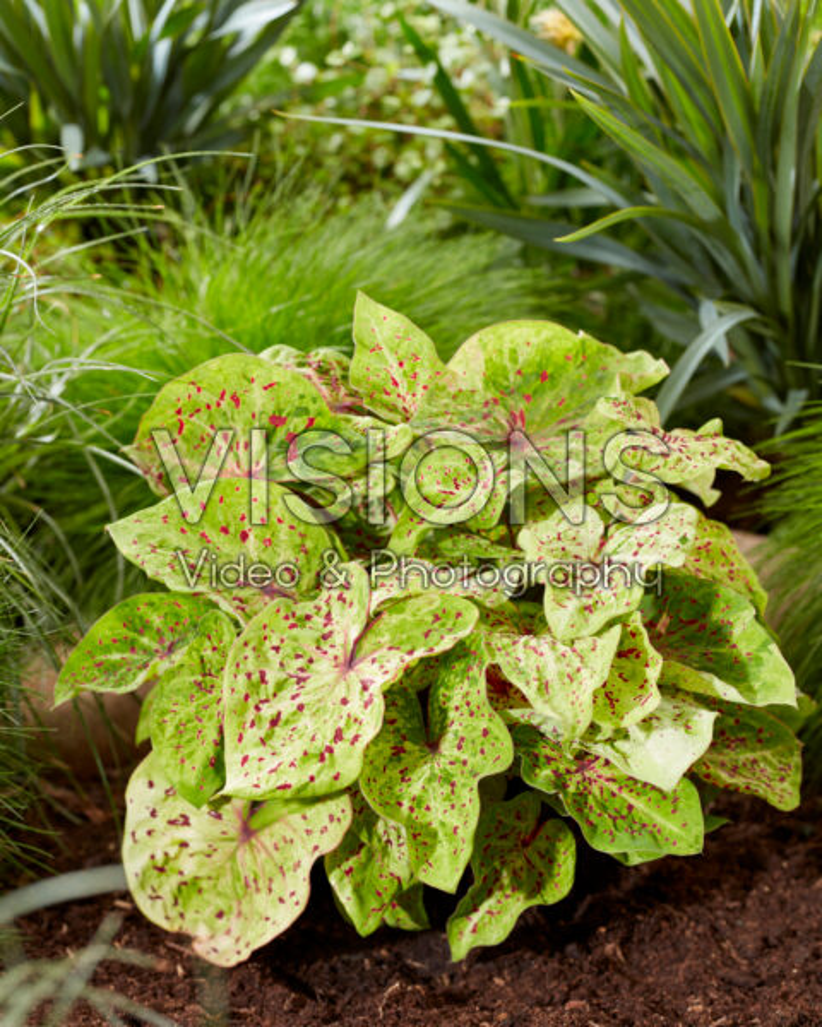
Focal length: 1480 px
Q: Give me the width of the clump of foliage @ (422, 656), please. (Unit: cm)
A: 44.8 cm
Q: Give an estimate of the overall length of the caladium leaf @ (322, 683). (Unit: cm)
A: 17.3 cm
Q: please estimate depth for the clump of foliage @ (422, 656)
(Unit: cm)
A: 87.3 cm
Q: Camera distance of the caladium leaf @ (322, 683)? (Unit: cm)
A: 89.4 cm
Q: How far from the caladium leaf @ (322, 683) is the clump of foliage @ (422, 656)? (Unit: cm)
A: 6.6 cm
